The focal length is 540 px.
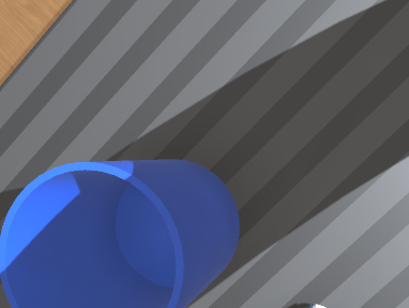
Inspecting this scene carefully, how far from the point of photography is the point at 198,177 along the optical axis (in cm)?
26.7

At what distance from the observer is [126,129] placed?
317mm

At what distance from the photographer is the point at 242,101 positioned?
300 millimetres

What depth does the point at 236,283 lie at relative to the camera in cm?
30.0

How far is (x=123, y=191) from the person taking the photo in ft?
1.022

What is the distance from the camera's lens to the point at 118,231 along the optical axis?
0.314m

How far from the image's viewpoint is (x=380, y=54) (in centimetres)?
28.1

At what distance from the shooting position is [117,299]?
26.7 centimetres

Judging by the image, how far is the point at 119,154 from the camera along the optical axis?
1.043ft
